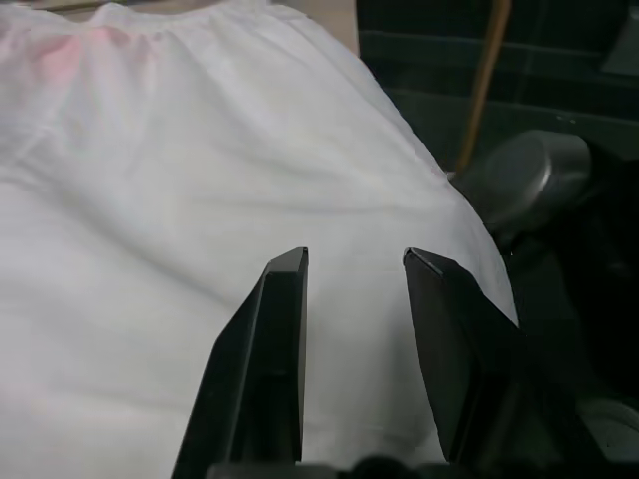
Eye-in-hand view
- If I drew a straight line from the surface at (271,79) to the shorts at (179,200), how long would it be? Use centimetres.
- 9.5 cm
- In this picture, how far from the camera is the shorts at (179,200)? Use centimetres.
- 18.5 cm
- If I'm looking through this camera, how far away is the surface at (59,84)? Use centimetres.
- 24.5 cm
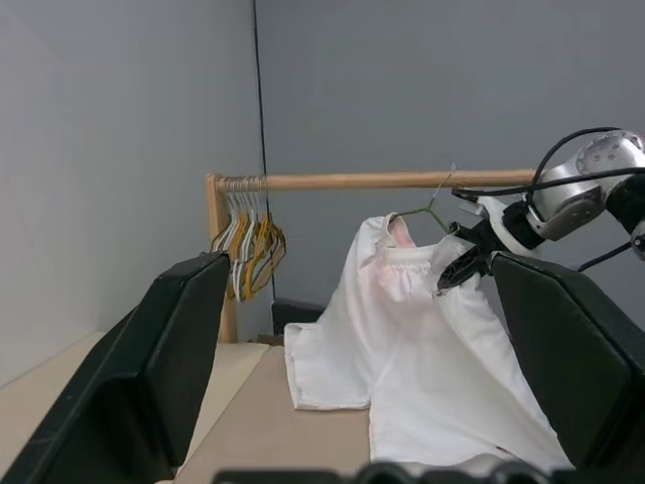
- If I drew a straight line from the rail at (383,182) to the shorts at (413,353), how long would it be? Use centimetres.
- 28.9 cm
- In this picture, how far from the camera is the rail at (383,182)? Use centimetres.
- 67.8 cm
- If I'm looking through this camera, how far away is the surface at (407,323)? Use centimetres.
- 55.3 cm
